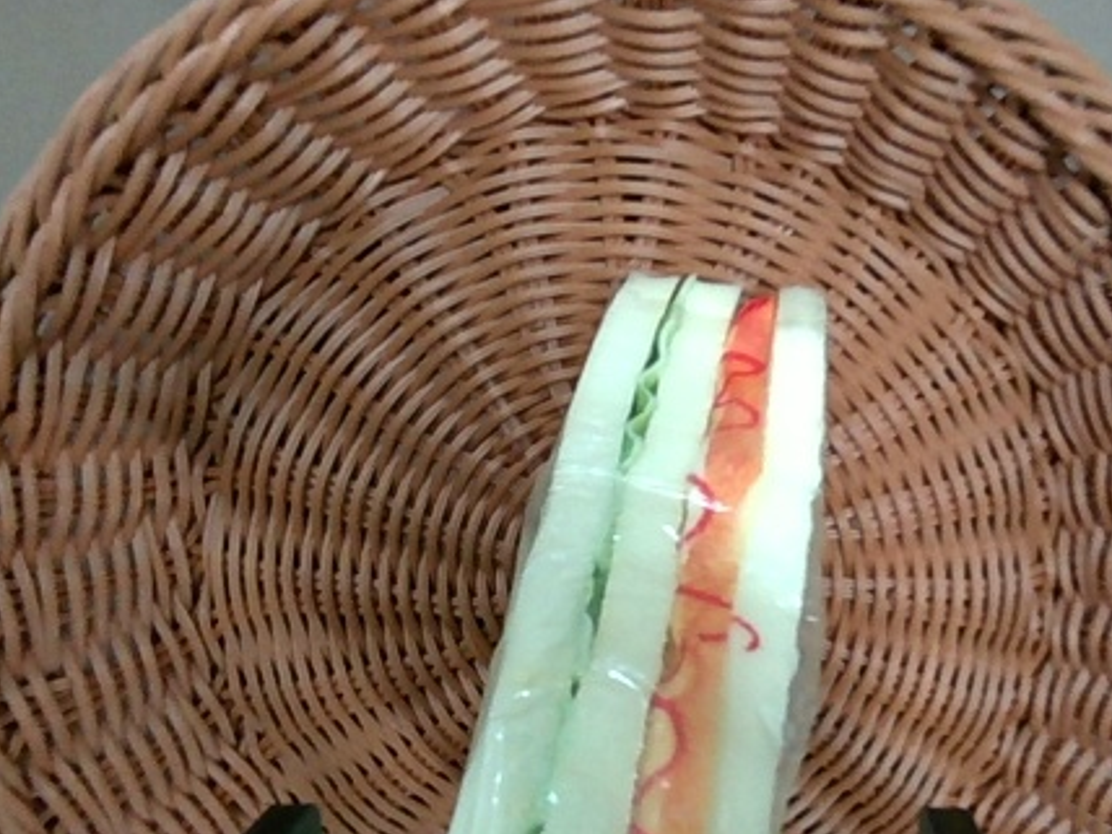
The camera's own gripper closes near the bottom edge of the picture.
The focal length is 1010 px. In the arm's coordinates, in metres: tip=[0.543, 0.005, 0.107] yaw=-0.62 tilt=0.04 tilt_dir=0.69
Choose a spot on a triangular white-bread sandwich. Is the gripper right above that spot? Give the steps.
Triangular white-bread sandwich: pixel (648, 720)
Going straight down, the gripper lands at: (628, 822)
Offset right in the image ≈ 0.003 m
Offset up in the image ≈ 0.017 m
Image right, in the arm's axes = (cos(yaw), sin(yaw)) = (cos(-0.62), sin(-0.62)) = (0.814, -0.581)
Image up, in the arm's axes = (-sin(yaw), cos(yaw)) = (0.581, 0.814)
Move = offset right * image right + offset up * image up = 0.003 * (0.814, -0.581) + 0.017 * (0.581, 0.814) = (0.012, 0.012) m
New position = tip + move = (0.543, 0.005) + (0.012, 0.012) = (0.555, 0.017) m
Length of the move = sqrt(0.012^2 + 0.012^2) = 0.017 m
Lined up (within 0.02 m)? 0.017 < 0.02, so yes
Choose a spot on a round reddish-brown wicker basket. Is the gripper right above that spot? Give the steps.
Round reddish-brown wicker basket: pixel (102, 539)
Going straight down, the gripper lands at: (628, 822)
Offset right in the image ≈ -0.127 m
Offset up in the image ≈ 0.035 m
Image right, in the arm's axes = (cos(yaw), sin(yaw)) = (cos(-0.62), sin(-0.62)) = (0.814, -0.581)
Image up, in the arm's axes = (-sin(yaw), cos(yaw)) = (0.581, 0.814)
Move = offset right * image right + offset up * image up = -0.127 * (0.814, -0.581) + 0.035 * (0.581, 0.814) = (-0.083, 0.102) m
New position = tip + move = (0.543, 0.005) + (-0.083, 0.102) = (0.460, 0.107) m
Length of the move = sqrt((-0.083)^2 + 0.102^2) = 0.132 m
Lined up (within 0.02 m)? 0.132 >= 0.02, so no
